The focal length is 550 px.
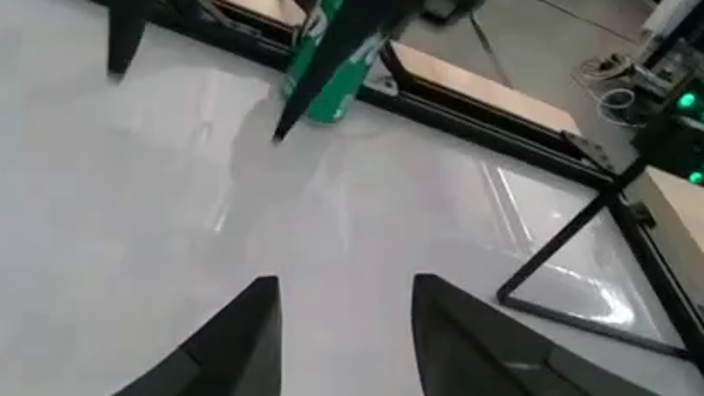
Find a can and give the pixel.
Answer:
(340, 91)

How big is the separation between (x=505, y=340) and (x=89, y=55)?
0.46 meters

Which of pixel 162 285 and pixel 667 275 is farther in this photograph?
pixel 667 275

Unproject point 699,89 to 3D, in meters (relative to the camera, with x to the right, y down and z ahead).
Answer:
(2.061, -0.642, 3.530)

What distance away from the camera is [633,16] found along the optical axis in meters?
5.37

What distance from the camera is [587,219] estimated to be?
388mm

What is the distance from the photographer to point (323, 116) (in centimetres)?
51.1

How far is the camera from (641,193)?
1.165ft

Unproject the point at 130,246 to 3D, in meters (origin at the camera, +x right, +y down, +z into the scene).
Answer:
(-0.135, 0.030, 0.323)

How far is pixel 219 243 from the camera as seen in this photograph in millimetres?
359

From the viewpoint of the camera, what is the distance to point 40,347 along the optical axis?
255 mm

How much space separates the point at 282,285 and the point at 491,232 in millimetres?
234

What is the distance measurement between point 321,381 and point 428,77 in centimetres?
46.9

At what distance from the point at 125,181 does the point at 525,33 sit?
4.45 m

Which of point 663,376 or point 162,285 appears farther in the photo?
point 663,376

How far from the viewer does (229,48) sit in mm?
545

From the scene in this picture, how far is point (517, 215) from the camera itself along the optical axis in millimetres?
559

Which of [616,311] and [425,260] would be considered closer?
[425,260]
